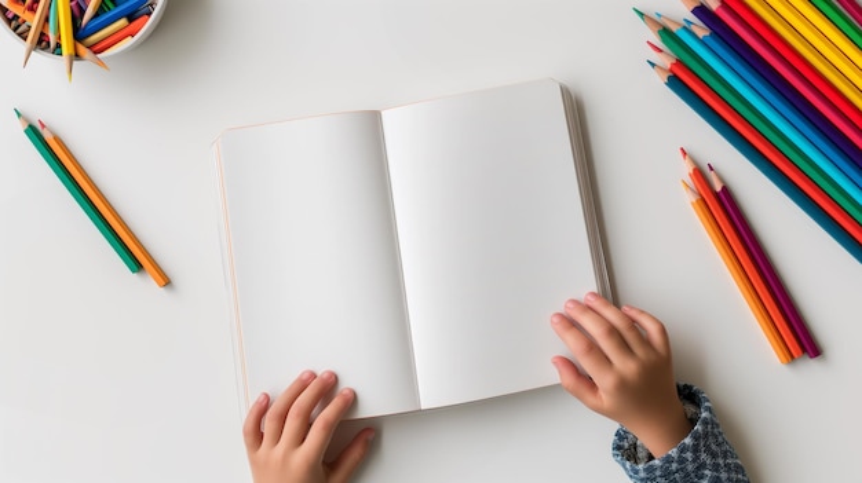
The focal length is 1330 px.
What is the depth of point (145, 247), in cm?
99.1
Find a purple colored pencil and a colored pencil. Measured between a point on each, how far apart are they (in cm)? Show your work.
Purple colored pencil: at (764, 266), depth: about 97.7 cm
Colored pencil: at (744, 256), depth: about 97.5 cm
Offset across the image: about 1.7 cm
Depth offset = 97.7 - 97.5 = 0.2 cm
Total distance = sqrt(offset across the image^2 + depth offset^2) = sqrt(1.7^2 + 0.2^2) = 1.7 cm
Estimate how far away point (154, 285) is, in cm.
99.2
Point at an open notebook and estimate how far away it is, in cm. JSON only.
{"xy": [408, 245], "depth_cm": 95.4}
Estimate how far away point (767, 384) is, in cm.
98.5
